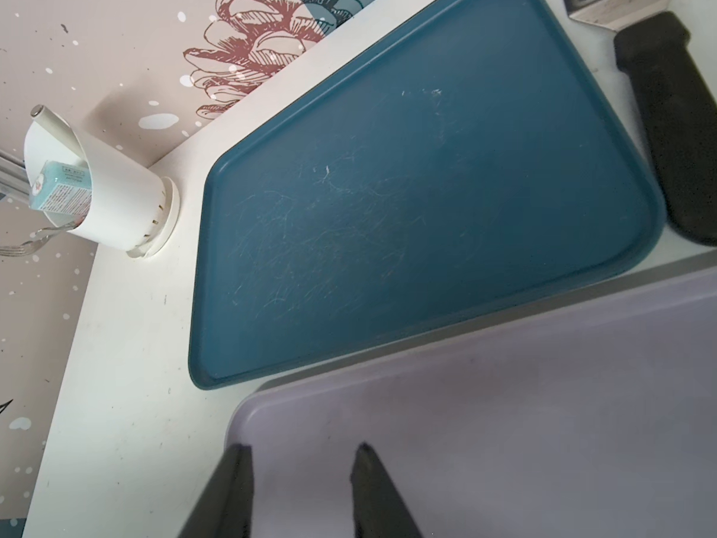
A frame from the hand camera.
[request] Report the depth value at the spatula located at (693, 130). I need it in mm. Format: JSON
[reply] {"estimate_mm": 228}
[request] How much greater is the camera distance to the spot at (90, 317) than to the spot at (449, 131), in mm? Format: JSON
[reply] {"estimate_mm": 242}
[request] camera to the spot at (714, 234) longer than camera to the spot at (116, 217)? Format: JSON
[reply] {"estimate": false}
[request] Which is closer: the spot at (33, 49), the spot at (696, 432)? Format: JSON
[reply] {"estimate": "spot at (696, 432)"}
[request] Report the point-to-point distance between the spot at (90, 317) and the spatula located at (693, 130). I need it in mm. Format: JSON
[reply] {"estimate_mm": 679}
[request] If you stretched a string from the spot at (696, 432) straight to the spot at (192, 441), how long would it be, in mm? Format: JSON
[reply] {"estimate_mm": 349}
[request] Determine whether the spot at (192, 441) is positioned at a distance of less than 200 millimetres from the camera. Format: JSON
[reply] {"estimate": false}
[request] Can you estimate how far the spot at (714, 234) is from the spot at (116, 217), in mm? Format: JSON
[reply] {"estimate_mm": 517}
